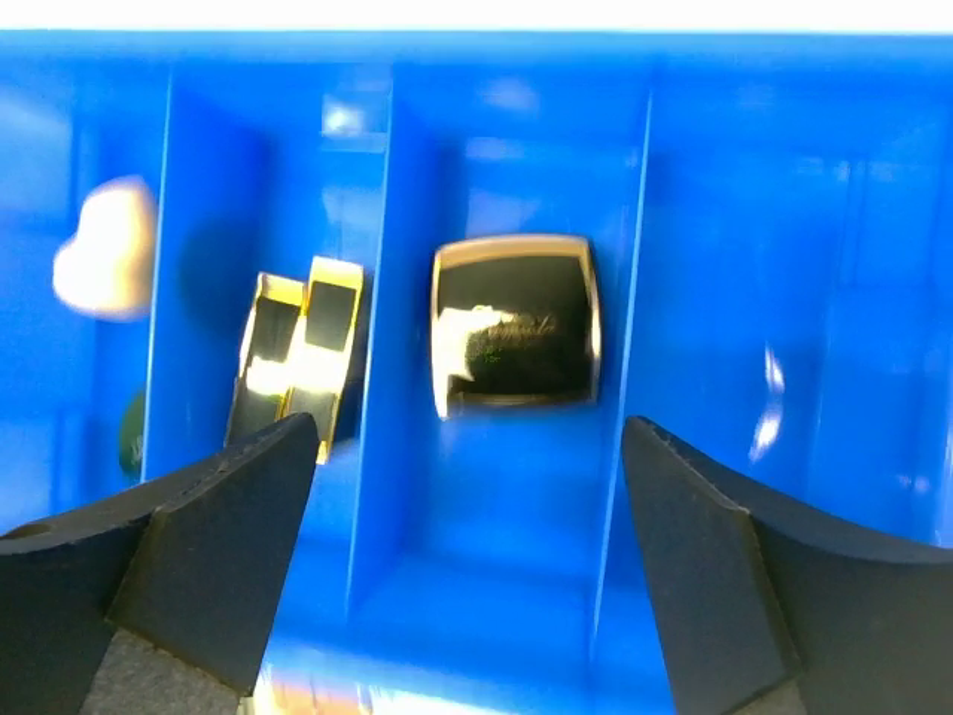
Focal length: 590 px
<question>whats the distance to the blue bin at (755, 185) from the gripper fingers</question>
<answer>Right now, the blue bin at (755, 185) is 0.158 m from the gripper tips.</answer>
